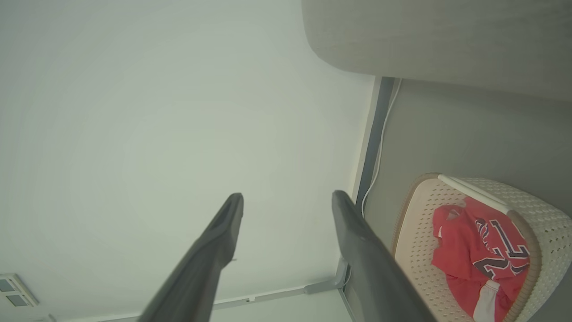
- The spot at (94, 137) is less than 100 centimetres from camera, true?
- Yep
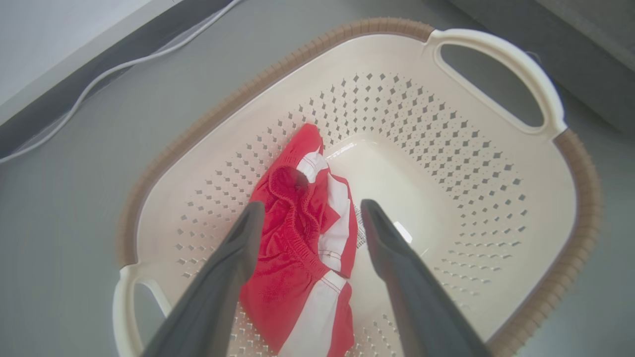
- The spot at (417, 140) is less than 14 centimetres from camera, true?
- Nope
